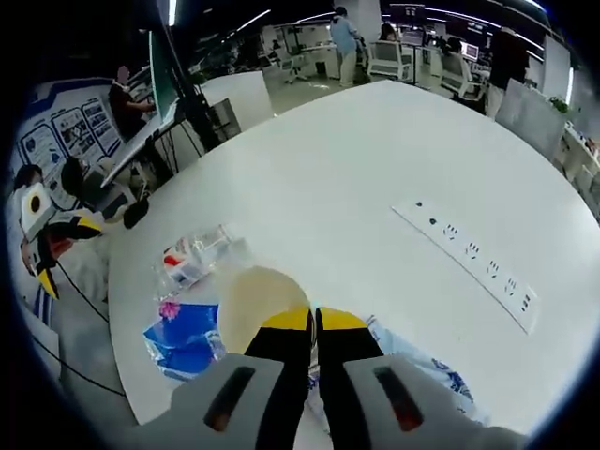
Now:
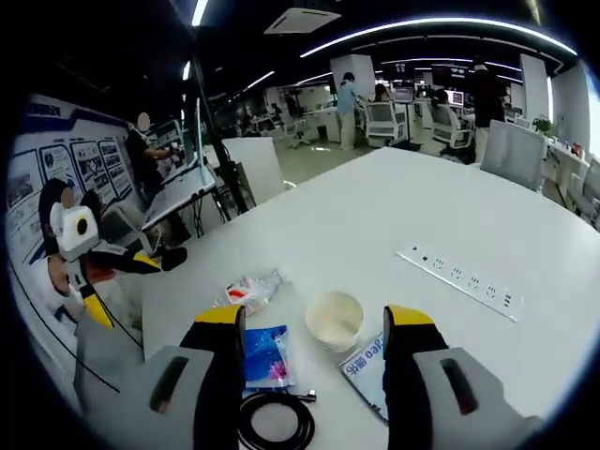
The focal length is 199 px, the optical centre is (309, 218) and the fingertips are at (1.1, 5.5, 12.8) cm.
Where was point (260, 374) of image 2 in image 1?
[193, 360]
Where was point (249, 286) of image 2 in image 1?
[186, 251]
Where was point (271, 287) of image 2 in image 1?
[212, 250]
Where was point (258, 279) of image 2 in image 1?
[197, 241]
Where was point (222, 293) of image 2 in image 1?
[160, 259]
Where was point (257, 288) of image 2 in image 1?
[194, 253]
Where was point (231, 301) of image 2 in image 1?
[166, 271]
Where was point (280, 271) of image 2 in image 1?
[226, 228]
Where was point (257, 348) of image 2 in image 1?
[195, 329]
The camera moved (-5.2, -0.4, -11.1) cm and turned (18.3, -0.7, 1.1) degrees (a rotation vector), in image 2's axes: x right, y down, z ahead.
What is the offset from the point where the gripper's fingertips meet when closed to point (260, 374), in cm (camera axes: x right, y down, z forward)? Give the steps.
Match in image 1: (193, 360)
Lens distortion: too large to triangulate
Depth by eye ≈ 20.7 cm
Right of the camera ≈ -7.0 cm
Down from the camera ≈ 21.8 cm
Offset = (right, down, depth) - fingertips = (-7.0, 21.8, 20.7) - (1.1, 5.5, 12.8) = (-8.1, 16.3, 7.9) cm
Between the fingers? no
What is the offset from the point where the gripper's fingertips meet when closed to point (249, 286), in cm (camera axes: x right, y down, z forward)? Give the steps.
Match in image 1: (186, 251)
Lens distortion: too large to triangulate
Depth by eye ≈ 29.8 cm
Right of the camera ≈ -9.7 cm
Down from the camera ≈ 11.0 cm
Offset = (right, down, depth) - fingertips = (-9.7, 11.0, 29.8) - (1.1, 5.5, 12.8) = (-10.8, 5.5, 17.0) cm
Between the fingers? no
